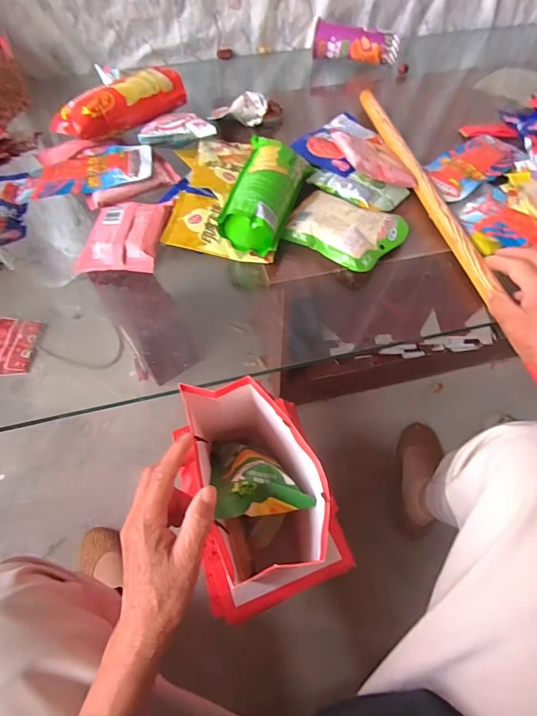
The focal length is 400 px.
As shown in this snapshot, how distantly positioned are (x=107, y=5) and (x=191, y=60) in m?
0.174

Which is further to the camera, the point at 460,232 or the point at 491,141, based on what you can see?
the point at 491,141

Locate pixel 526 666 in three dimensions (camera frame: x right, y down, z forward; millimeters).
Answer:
(220, 262, 336)

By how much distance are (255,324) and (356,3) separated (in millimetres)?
716

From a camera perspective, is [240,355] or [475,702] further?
[240,355]

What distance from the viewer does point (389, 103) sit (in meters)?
0.983

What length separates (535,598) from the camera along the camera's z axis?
351mm

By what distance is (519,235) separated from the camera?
0.536 m

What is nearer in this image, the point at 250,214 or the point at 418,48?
the point at 250,214

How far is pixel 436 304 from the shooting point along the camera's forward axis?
134.0cm

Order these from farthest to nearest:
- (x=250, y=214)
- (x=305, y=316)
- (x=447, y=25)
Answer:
(x=447, y=25) → (x=305, y=316) → (x=250, y=214)

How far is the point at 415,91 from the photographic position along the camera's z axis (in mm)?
989

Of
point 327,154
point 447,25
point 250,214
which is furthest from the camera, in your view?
point 447,25

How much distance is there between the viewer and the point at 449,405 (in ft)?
3.193

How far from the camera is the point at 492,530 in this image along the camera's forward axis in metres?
0.389

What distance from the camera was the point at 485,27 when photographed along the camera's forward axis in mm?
915

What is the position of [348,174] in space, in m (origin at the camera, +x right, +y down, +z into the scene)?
(0.121, -0.277, 0.597)

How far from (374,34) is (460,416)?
84.5cm

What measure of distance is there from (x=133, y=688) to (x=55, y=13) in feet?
3.300

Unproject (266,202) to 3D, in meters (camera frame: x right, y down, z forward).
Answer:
(-0.002, -0.194, 0.494)

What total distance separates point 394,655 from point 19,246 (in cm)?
115.6

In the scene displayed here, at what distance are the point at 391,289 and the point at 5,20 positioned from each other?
4.457ft

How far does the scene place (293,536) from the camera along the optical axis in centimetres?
52.9
